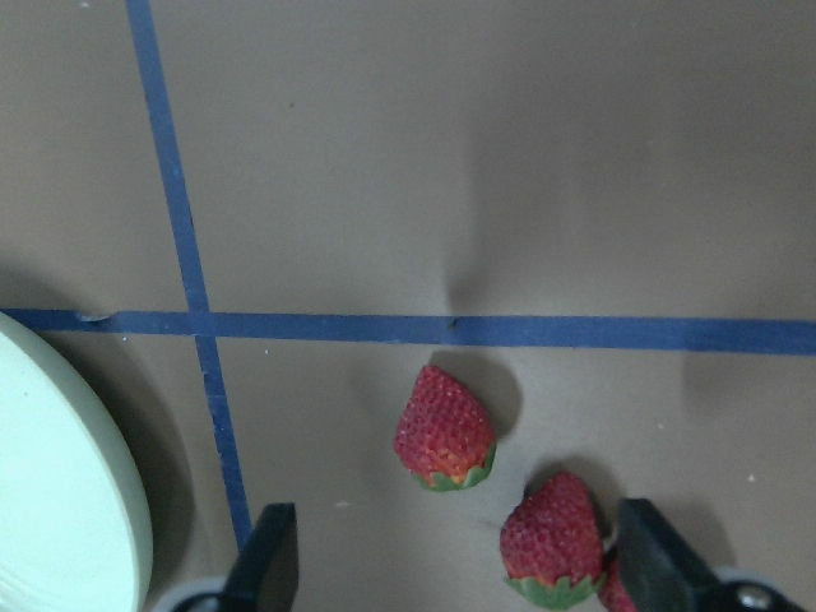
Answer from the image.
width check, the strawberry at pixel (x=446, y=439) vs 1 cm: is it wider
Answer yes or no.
Yes.

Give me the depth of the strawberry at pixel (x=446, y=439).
17.8 cm.

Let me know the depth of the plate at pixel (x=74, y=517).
27.9 cm.

